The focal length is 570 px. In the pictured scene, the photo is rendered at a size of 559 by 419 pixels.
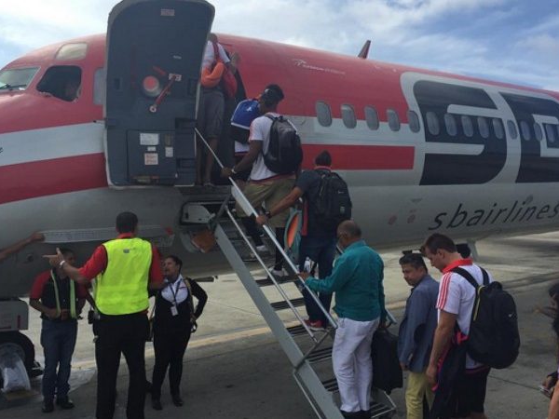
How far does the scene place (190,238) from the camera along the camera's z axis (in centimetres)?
652

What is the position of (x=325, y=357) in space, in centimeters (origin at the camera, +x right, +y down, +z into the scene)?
(45, 143, 553)

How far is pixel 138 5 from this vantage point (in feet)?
18.2

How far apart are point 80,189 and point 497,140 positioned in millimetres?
7364

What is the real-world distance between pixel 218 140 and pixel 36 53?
90.8 inches

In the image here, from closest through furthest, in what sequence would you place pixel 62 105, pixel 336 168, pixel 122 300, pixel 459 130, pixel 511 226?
pixel 122 300 → pixel 62 105 → pixel 336 168 → pixel 459 130 → pixel 511 226

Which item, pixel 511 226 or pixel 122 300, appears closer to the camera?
pixel 122 300

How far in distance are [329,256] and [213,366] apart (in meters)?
2.63

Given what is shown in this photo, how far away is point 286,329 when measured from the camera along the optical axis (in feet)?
18.2

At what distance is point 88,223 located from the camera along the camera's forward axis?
5.82 metres

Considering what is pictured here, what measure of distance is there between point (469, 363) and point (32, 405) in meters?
4.62

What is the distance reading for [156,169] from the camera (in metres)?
5.88

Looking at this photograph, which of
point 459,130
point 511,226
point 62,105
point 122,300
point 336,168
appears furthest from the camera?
point 511,226

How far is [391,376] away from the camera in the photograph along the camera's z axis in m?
5.01

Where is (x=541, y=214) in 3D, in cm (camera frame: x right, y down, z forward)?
(535, 10, 1166)

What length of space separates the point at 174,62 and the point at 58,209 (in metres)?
1.93

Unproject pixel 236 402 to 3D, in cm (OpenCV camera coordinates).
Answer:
(-47, 211, 621)

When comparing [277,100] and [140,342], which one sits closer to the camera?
[140,342]

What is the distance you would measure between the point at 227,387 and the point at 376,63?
5714 mm

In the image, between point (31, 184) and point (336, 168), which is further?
point (336, 168)

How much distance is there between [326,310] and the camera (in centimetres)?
581

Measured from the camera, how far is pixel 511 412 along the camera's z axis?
5962mm

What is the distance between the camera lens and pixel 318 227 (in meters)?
5.85
